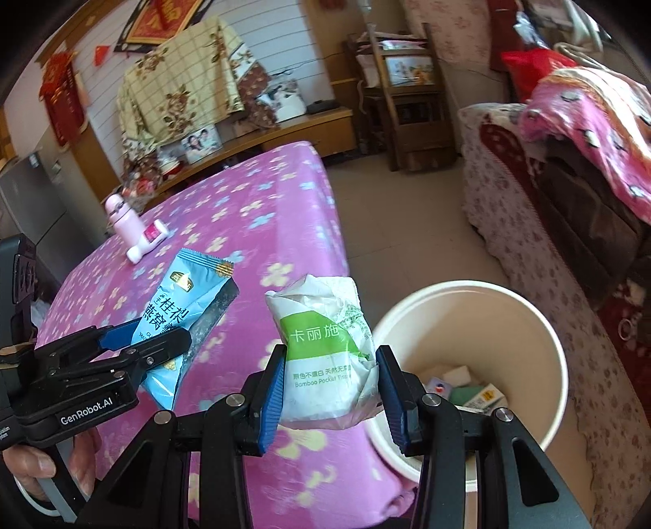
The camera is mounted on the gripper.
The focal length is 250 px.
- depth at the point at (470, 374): 0.431 m.
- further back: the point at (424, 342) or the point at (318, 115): The point at (318, 115).
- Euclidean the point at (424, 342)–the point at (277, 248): 0.281 m.
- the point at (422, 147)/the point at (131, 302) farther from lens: The point at (422, 147).
